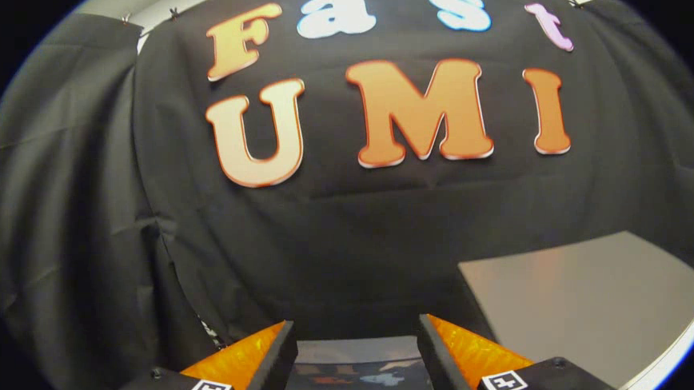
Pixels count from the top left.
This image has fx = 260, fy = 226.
**Question:** Please tell me the depth of the surface at x=416, y=202 as seen from the camera. Use inches. Round it.
**Answer:** 26 inches

**Question:** What's the range from the camera to the surface at x=356, y=290? Use inches. Round it.
**Answer:** 29 inches

**Question:** Does the gap between the lens and the surface at x=263, y=190 exceed 50 inches?
**Answer:** no

**Question:** Along the viewing direction, how far away is the surface at x=378, y=37? Use inches. Round it.
**Answer:** 24 inches

**Question:** How far is the surface at x=431, y=54 from the surface at x=179, y=57? Use inches. Round it.
**Answer:** 33 inches

**Question:** Along the viewing direction, how far away is the surface at x=523, y=242? Use inches. Round it.
**Answer:** 26 inches

**Question:** From the viewpoint of this shot, is the surface at x=179, y=57 under 10 inches away?
**Answer:** no

**Question:** Estimate the camera's range to the surface at x=431, y=54. Use inches. Round it.
**Answer:** 24 inches

